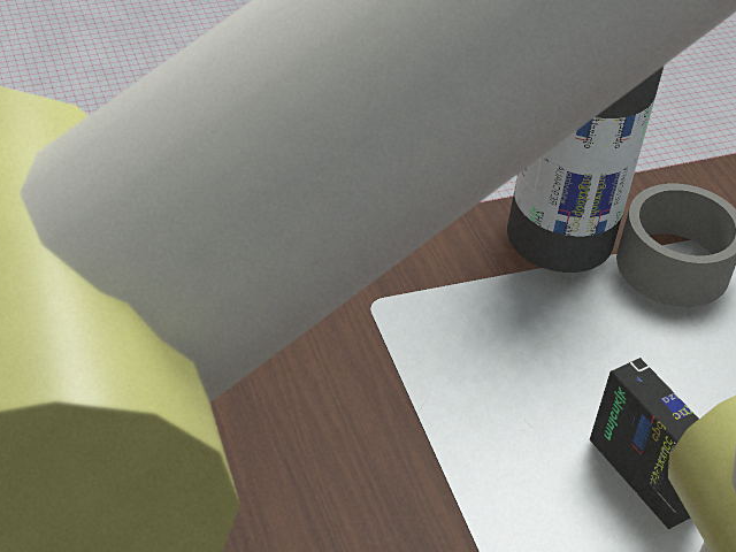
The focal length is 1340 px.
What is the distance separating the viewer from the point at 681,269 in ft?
3.35

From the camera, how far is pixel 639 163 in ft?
7.05

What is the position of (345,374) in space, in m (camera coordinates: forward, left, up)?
(0.975, 0.016, -0.072)

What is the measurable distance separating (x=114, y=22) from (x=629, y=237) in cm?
148.2

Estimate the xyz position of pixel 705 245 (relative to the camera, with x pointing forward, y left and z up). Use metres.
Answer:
(1.096, -0.276, 0.025)

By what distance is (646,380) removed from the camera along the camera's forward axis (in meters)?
0.89

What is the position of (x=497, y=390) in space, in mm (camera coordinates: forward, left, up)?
(972, -94, -83)

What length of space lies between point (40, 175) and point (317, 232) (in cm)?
6.5

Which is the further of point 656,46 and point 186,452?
point 656,46

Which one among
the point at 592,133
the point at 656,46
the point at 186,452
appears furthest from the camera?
the point at 592,133

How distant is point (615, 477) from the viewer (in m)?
0.92

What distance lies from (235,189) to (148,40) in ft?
6.74

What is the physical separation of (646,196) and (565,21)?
778mm

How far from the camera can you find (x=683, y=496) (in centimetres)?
71.4

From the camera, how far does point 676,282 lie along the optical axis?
1030 millimetres

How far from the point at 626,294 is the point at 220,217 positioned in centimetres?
79.3

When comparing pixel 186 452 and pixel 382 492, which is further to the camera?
pixel 382 492

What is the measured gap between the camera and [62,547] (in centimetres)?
29.5

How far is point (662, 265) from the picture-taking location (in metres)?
1.02

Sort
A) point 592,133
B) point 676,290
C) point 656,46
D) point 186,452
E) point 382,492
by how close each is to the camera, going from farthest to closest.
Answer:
point 676,290 → point 592,133 → point 382,492 → point 656,46 → point 186,452

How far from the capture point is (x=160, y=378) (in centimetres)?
28.5

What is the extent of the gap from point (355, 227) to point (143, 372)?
0.06 meters
